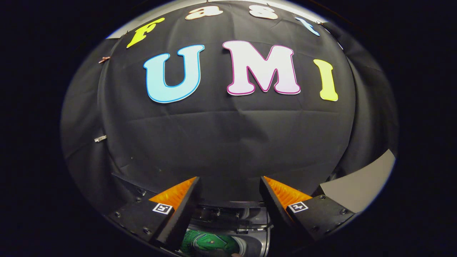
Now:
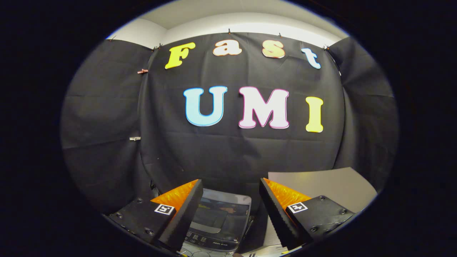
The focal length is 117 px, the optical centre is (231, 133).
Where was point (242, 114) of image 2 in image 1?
[230, 76]
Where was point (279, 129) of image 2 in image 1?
[289, 95]
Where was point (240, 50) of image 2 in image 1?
[220, 12]
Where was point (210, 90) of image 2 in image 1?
[180, 52]
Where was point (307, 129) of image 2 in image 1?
[321, 96]
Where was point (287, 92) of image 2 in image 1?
[291, 50]
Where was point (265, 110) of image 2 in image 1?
[266, 69]
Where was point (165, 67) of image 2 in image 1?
[127, 46]
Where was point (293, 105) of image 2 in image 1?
[301, 65]
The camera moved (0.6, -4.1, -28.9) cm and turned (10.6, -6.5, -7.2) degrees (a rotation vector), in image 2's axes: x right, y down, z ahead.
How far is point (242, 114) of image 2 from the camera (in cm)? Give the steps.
Match in image 1: (230, 76)
Lens distortion: too large to triangulate
Depth ~ 76.4 cm
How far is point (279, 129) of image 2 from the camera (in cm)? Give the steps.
Match in image 1: (289, 95)
Lens distortion: too large to triangulate
Depth ~ 74.8 cm
